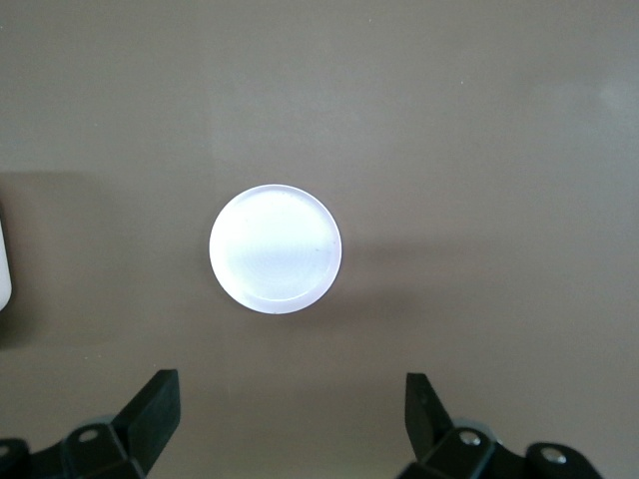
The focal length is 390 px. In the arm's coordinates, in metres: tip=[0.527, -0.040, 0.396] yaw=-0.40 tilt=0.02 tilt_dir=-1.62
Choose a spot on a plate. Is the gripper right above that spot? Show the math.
Plate: pixel (276, 241)
Where the gripper would land: (310, 246)
Gap right in the image: about -0.048 m
Gap up in the image: about 0.007 m
Image right, in the arm's axes = (cos(yaw), sin(yaw)) = (cos(-0.40), sin(-0.40)) = (0.921, -0.389)
Image up, in the arm's axes = (-sin(yaw), cos(yaw)) = (0.389, 0.921)
Move = gap right * image right + gap up * image up = -0.048 * (0.921, -0.389) + 0.007 * (0.389, 0.921) = (-0.041, 0.025) m
Target = tip + move = (0.527, -0.040) + (-0.041, 0.025) = (0.486, -0.015) m
Distance to move = sqrt((-0.041)^2 + 0.025^2) = 0.048 m
Lined up (within 0.02 m)? 0.048 >= 0.02, so no
